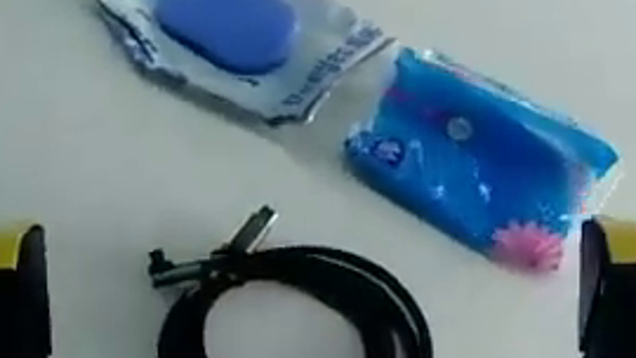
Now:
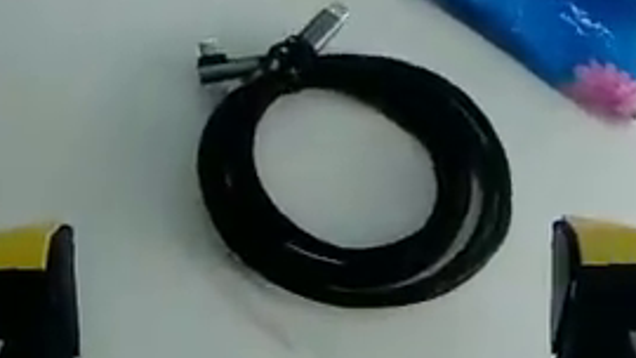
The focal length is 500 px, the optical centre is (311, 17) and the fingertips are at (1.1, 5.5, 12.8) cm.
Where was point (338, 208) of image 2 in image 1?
out of view
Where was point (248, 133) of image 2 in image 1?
[198, 328]
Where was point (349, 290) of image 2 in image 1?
out of view
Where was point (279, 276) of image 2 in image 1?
out of view
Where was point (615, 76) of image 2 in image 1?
[536, 233]
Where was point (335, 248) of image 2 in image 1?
out of view
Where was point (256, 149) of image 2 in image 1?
[206, 341]
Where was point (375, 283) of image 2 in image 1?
out of view
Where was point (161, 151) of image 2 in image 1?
[123, 346]
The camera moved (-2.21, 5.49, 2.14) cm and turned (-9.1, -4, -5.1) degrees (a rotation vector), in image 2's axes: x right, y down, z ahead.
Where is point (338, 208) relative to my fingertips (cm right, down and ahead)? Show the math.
Match in image 1: out of view, so can't triangulate
Depth by eye ~ 16.3 cm
Right of the camera ~ 0.9 cm
Down from the camera ~ 6.6 cm
From the fingertips = (right, down, depth) - fingertips = (0.9, 6.6, 16.3) - (1.1, 5.5, 12.8) = (-0.2, 1.1, 3.5) cm
Between the fingers? no
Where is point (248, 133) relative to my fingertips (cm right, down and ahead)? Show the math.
Match in image 1: (198, 328)
Lens distortion: too large to triangulate
Depth by eye ~ 17.0 cm
Right of the camera = (x - centre x) * depth / focal length = (248 - 311) * 17.0 / 500 = -2.1 cm
Down from the camera = (y - centre y) * depth / focal length = (133 - 17) * 17.0 / 500 = 3.9 cm
From the fingertips = (right, down, depth) - fingertips = (-2.1, 3.9, 17.0) - (1.1, 5.5, 12.8) = (-3.2, -1.6, 4.2) cm
Between the fingers? no
